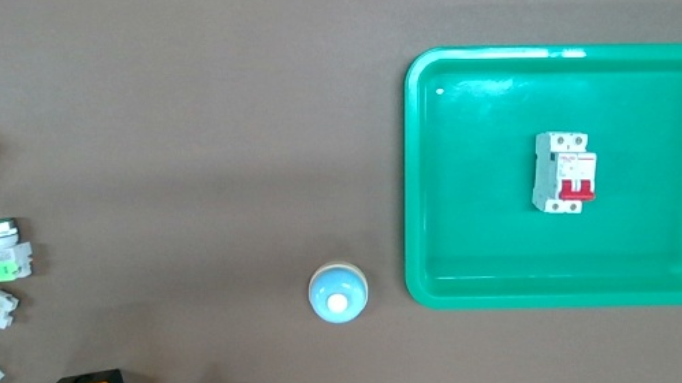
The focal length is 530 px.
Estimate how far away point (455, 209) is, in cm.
56.1
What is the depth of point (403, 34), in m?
0.53
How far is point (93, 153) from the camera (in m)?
0.55
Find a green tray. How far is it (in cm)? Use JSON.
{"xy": [658, 108], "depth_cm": 54.0}
